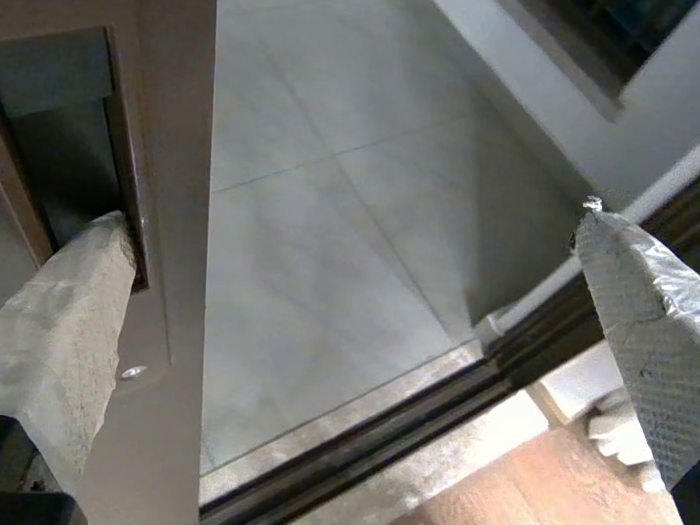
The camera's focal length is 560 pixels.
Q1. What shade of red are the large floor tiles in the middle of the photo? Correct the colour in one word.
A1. Grey

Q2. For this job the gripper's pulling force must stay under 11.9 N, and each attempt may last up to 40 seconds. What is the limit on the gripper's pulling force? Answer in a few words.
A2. Under 11.9 N

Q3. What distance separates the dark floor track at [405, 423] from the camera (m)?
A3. ~1.151 meters

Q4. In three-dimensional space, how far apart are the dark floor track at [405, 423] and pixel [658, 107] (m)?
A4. ~0.885 meters

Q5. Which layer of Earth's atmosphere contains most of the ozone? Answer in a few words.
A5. The stratosphere

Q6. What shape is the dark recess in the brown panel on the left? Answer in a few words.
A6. A tall rectangle

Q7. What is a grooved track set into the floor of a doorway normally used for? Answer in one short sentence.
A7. It guides a sliding door as it opens and closes.

